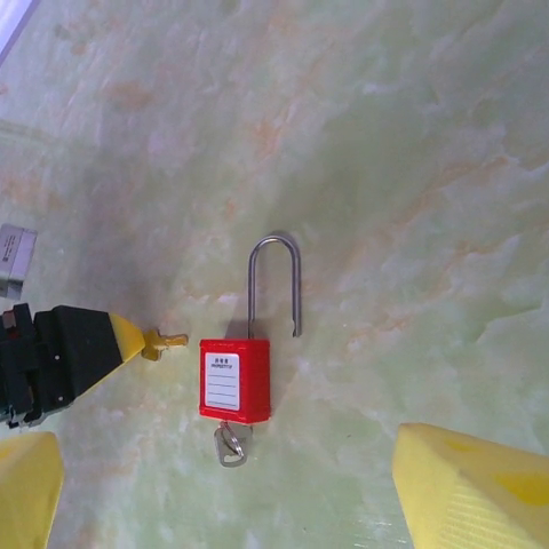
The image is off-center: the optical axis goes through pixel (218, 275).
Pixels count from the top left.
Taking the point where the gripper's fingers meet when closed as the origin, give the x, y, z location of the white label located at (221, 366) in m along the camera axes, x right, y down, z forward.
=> (0.000, 0.015, 0.160)
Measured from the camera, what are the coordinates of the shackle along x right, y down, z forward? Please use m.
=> (0.033, -0.022, 0.257)
